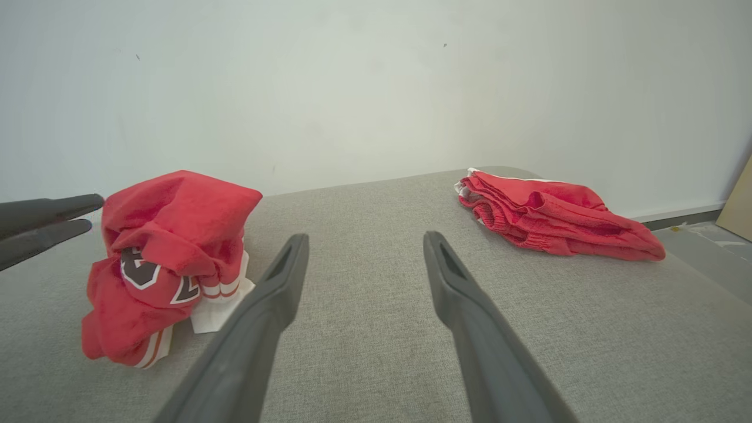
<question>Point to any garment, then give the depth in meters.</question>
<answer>(x=170, y=247), 0.185 m</answer>
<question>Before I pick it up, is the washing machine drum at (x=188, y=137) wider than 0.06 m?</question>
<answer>No washing machine drum in view, so I can't say.</answer>
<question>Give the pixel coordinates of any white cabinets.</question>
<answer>I don't see any white cabinets in this image.</answer>
